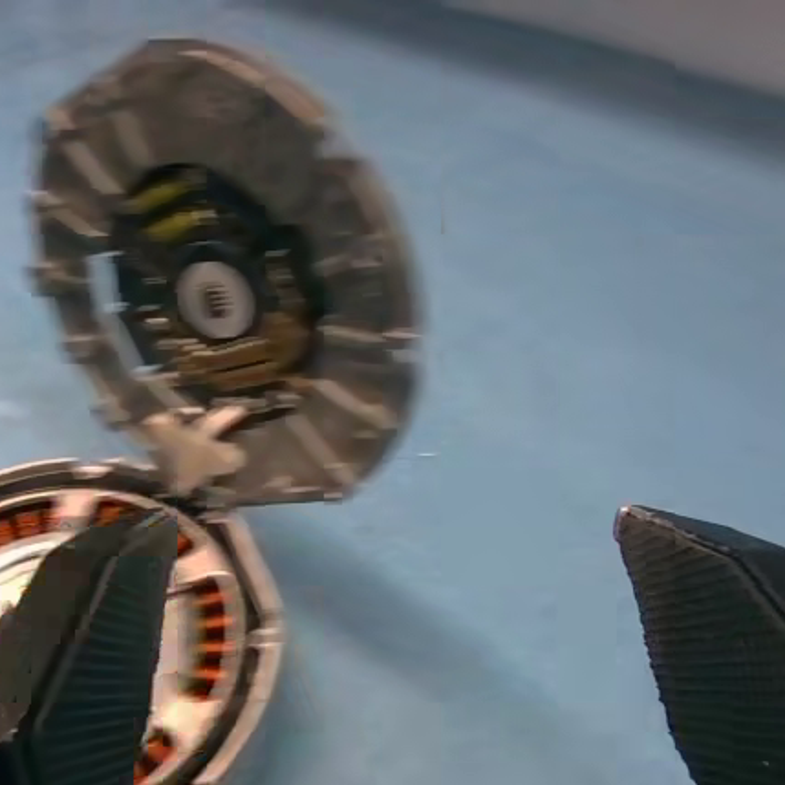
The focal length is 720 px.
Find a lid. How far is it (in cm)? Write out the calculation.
Location: (224, 275)
Edges: (116, 67), (344, 495)
Span in the image = sqrt((344 - 116)**2 + (495 - 67)**2) = 485 px
Real span ~ 9.0 cm
Depth = focal length * real span / span in the image = 720 * 9.0 / 485 = 13.4 cm
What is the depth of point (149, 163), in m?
0.14
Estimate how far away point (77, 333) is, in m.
0.17
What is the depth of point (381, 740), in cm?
17.2
